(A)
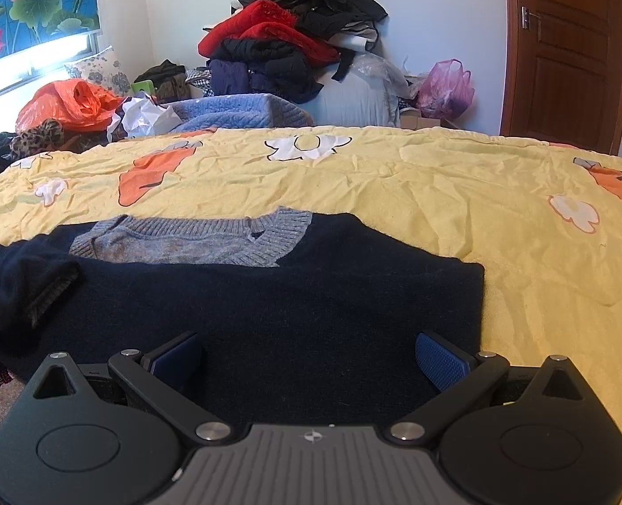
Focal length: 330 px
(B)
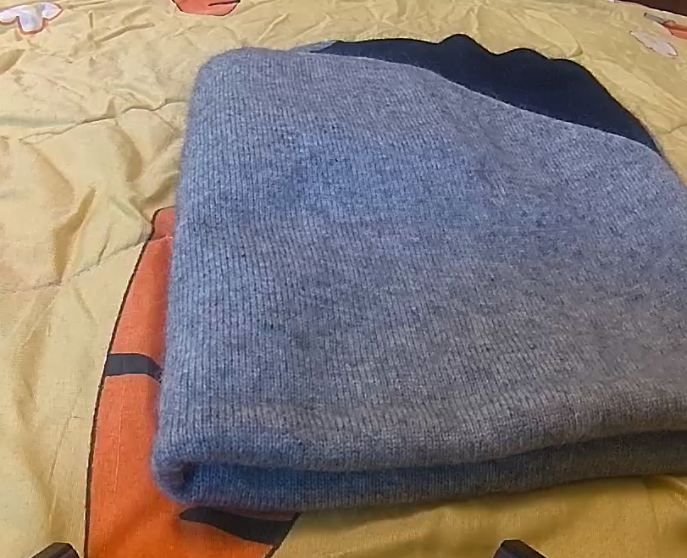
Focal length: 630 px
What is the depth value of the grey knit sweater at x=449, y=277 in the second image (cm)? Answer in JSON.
{"answer_cm": 19.3}
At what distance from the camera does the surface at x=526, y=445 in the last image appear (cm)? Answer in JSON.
{"answer_cm": 14.7}
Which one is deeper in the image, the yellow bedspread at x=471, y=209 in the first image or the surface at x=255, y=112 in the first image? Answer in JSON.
{"answer": "surface at x=255, y=112 in the first image"}
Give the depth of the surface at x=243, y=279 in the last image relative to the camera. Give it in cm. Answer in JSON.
{"answer_cm": 17.2}
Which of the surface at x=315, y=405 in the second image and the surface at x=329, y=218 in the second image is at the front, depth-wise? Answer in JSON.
{"answer": "surface at x=315, y=405 in the second image"}
